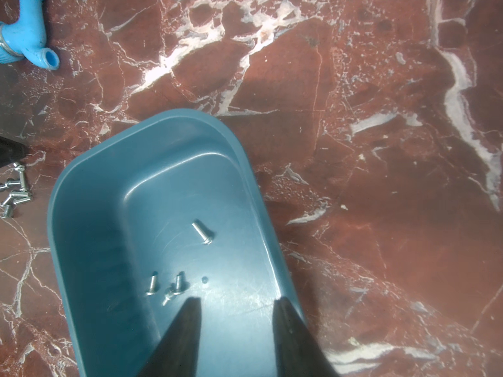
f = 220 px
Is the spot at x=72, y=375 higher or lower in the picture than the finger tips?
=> lower
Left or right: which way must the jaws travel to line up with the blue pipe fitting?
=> left
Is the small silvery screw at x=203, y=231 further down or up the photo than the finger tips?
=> up
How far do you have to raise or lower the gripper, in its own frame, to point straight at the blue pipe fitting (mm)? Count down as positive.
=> -110
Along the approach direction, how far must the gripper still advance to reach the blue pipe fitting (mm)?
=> 215
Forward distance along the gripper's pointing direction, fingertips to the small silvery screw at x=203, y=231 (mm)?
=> 101
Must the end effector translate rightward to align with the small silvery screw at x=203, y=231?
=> nope
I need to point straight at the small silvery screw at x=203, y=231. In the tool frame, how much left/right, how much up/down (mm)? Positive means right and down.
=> (-32, 40)
